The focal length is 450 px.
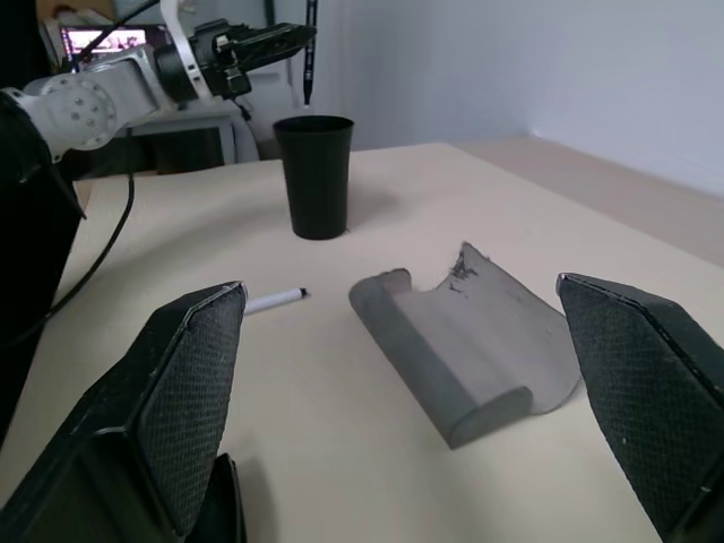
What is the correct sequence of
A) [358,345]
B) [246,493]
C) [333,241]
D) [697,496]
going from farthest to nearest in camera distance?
[333,241], [358,345], [246,493], [697,496]

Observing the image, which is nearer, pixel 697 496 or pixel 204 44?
pixel 697 496

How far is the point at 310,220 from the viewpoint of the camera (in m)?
0.43

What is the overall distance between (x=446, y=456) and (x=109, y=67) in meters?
0.37

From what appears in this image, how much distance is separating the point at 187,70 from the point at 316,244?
0.18 meters

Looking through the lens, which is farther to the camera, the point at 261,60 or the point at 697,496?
the point at 261,60

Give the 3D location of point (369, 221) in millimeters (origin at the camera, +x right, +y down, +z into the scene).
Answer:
(13, -53, 472)

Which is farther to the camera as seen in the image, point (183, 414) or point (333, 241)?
point (333, 241)

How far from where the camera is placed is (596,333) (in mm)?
85

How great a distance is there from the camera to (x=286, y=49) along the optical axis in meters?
0.38

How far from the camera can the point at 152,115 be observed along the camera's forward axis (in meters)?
0.38

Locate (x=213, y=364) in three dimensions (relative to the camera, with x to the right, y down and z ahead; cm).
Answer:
(-2.6, 1.7, 7.9)

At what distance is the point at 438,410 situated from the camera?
233 millimetres

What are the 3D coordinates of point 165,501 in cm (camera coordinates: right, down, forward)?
(-2.7, 3.3, 6.3)

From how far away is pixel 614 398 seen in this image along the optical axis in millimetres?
79

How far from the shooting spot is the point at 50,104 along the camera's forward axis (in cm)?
32.1

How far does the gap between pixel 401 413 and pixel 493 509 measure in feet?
0.23

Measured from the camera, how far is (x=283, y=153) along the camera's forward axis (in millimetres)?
402

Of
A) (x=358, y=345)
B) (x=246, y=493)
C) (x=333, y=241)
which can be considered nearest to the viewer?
(x=246, y=493)

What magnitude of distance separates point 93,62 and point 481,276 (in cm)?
34.7

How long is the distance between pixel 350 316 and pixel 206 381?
0.26m

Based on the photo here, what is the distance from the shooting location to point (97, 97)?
337 millimetres

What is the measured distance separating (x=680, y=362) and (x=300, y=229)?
393mm
